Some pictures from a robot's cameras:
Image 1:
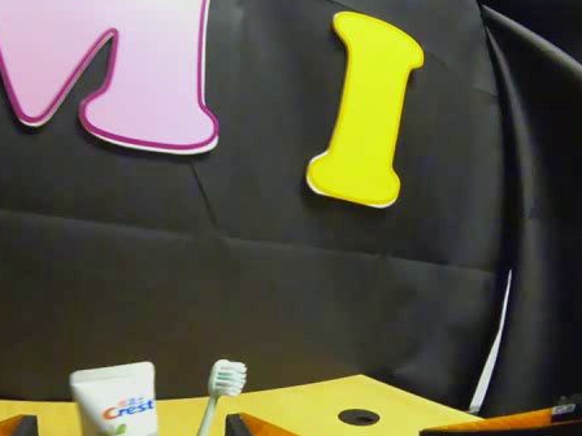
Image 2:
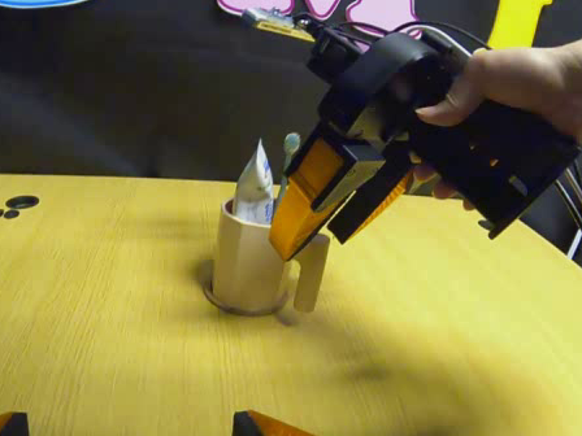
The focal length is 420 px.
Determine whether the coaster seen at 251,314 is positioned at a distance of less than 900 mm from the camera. yes
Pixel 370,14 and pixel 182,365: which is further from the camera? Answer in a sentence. Comparing pixel 370,14 with pixel 182,365, the object at greater depth is pixel 370,14.
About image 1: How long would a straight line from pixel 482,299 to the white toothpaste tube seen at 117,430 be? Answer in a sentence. Measured point to point, pixel 482,299 and the white toothpaste tube seen at 117,430 are 786 mm apart.
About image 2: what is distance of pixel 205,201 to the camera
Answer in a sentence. The range from the camera to pixel 205,201 is 642 mm.
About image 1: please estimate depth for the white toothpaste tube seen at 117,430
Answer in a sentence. As far as I can tell, the white toothpaste tube seen at 117,430 is 139 mm from the camera.
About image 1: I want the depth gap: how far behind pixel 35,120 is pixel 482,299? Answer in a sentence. Relative to pixel 35,120, pixel 482,299 is further back by 450 mm.
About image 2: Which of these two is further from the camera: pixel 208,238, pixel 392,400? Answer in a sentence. Comparing how far pixel 208,238 and pixel 392,400 are from the camera, the farther is pixel 208,238.
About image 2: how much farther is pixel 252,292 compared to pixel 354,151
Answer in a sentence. Measured from the camera, pixel 252,292 sits behind pixel 354,151 by 145 mm.
